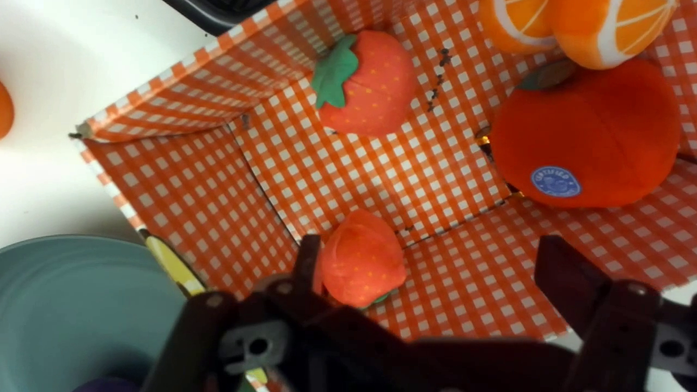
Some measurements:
The strawberry-like plush at (362,261) and the leaf at (556,75) sit about 13.2 centimeters from each other.
The direct distance between the orange plush at (604,28) and the spot at pixel (386,216) works out to 15.3 centimeters.
Of the strawberry-like plush at (362,261) and the spot at pixel (542,152), the one with the larger depth is the strawberry-like plush at (362,261).
The photo places the orange plush at (604,28) at a depth of 15.6 centimeters.
distance from the spot at pixel (446,161) to the spot at pixel (96,191) is roughly 23.4 centimeters
The distance between the lens and the spot at pixel (574,151) is 17.6 centimeters.
Between the leaf at (556,75) and the spot at pixel (446,161), the one more in the foreground is the leaf at (556,75).
Looking at the spot at pixel (262,159) and the spot at pixel (623,75), what sits nearer the lens is the spot at pixel (623,75).
